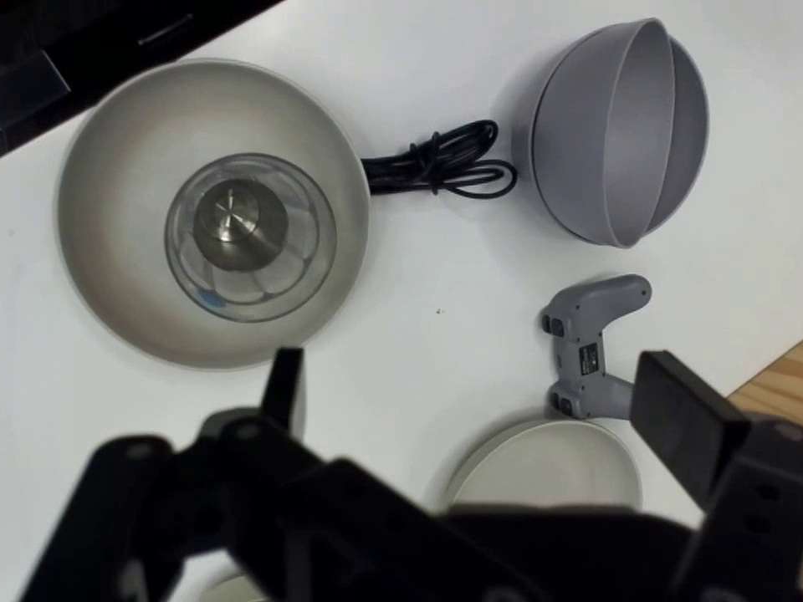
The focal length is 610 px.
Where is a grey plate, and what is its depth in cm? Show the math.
Location: (112, 216)
Opposite edges: (101, 105), (322, 326)
Span in pixels = √((322 − 101)² + (326 − 105)²) = 313 px
Actual span ≈ 22.2 cm
Depth = focal length × actual span ÷ span in pixels = 610 × 22.2 ÷ 313 = 43.3 cm
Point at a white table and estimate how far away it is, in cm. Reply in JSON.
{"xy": [396, 283], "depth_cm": 54.2}
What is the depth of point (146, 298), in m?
0.468
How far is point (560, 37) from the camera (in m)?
0.524
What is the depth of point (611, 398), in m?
0.605
